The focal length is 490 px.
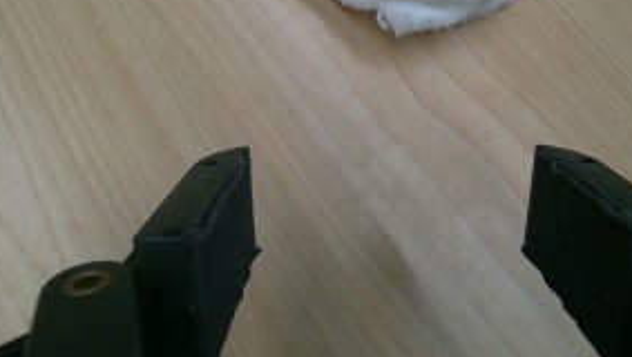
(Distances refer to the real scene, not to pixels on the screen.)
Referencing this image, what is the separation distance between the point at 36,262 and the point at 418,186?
0.100 metres

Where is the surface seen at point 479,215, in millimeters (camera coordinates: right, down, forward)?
(48, 11, 141)

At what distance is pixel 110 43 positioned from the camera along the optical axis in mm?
139

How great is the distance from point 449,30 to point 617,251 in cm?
10.7

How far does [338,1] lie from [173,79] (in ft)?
0.189

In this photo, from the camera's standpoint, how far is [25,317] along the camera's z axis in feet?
0.391

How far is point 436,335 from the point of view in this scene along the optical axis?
13.2 centimetres

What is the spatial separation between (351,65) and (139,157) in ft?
0.219

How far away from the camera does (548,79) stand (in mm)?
157

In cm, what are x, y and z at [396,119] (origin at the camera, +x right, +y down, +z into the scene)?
(2.5, -1.8, 14.6)

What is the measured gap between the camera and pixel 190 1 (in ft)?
0.480

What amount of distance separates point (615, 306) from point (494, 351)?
69 mm

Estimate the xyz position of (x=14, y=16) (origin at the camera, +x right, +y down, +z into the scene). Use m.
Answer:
(-0.084, -0.045, 0.137)

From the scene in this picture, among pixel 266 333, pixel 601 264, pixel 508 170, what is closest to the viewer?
pixel 601 264

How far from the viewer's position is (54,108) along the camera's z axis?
0.133 metres

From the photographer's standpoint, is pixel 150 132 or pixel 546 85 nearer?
pixel 150 132

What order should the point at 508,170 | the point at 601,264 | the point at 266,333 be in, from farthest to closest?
the point at 508,170 > the point at 266,333 > the point at 601,264

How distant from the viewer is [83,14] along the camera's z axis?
0.461 feet

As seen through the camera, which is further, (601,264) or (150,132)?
(150,132)

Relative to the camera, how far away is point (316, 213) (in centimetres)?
13.5

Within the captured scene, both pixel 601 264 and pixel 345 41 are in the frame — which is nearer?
pixel 601 264

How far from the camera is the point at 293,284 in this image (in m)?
0.129
